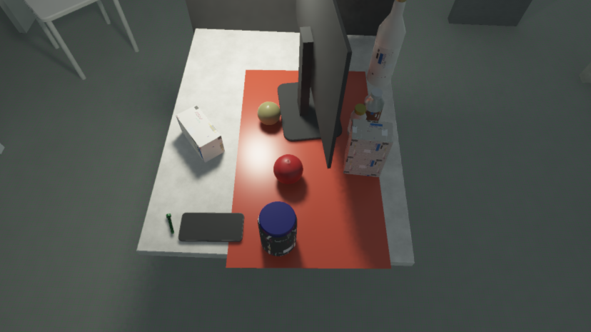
> The monitor @ (317,70) is how far from the camera (centimetres)? Format: JSON
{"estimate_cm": 89.3}
> Checking: how far is pixel (172,53) from my camera right now (centimetres)? Format: JSON
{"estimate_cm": 257.0}
> I want to know how far the jar @ (278,228) is from the camera. Report lengths in centimetres. Format: JSON
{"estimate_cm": 80.8}
> Range to pixel (547,106) (centimetres)? Format: JSON
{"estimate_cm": 238.6}
> Need depth of the phone @ (211,227) from the camera. Report lengths in centimetres. Format: JSON
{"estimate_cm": 93.6}
> From this vantage point, how far off is pixel (128,258) (centimetres)? Format: JSON
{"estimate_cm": 183.3}
> Tell me how far it is between the jar @ (278,228) and the monitor @ (317,70). Report lengths in centimetres. Format: JSON
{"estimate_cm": 37.5}
